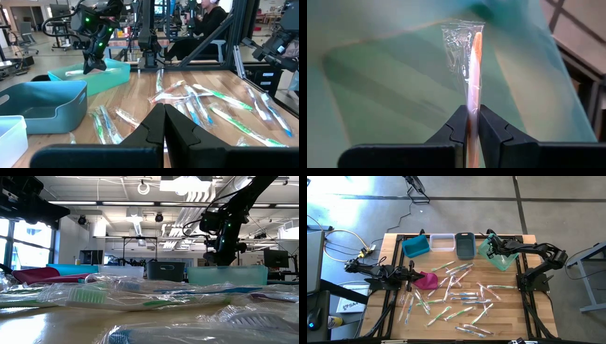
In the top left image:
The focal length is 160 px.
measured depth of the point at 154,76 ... 70 centimetres.
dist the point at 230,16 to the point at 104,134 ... 67 centimetres.
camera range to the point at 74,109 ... 36 centimetres.
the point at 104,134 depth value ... 35 centimetres.
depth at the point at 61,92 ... 46 centimetres.
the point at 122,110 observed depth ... 45 centimetres.
